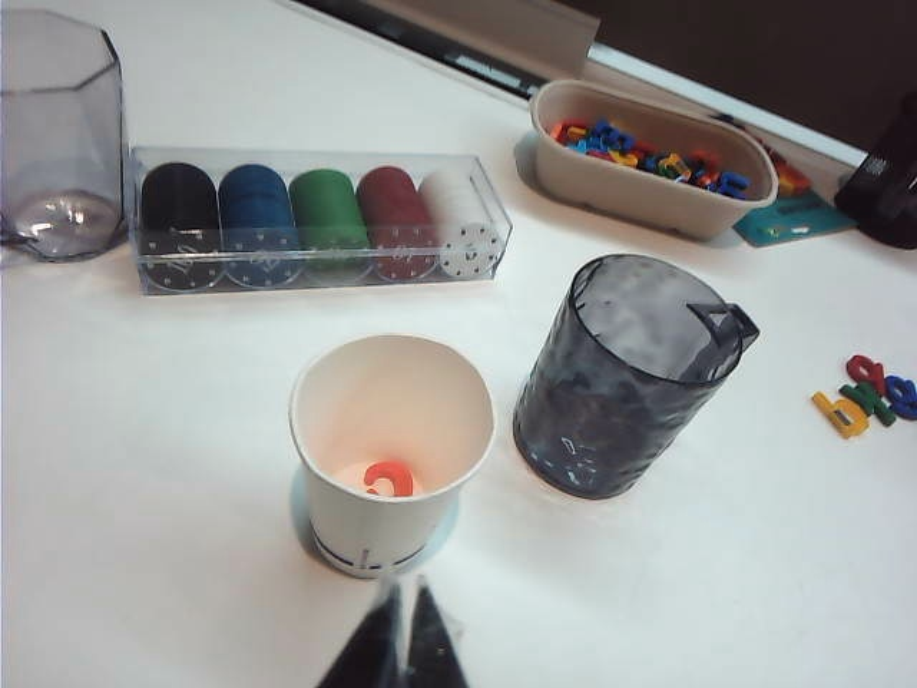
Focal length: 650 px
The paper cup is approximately 67 mm in width.
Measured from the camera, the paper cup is 273 mm away.
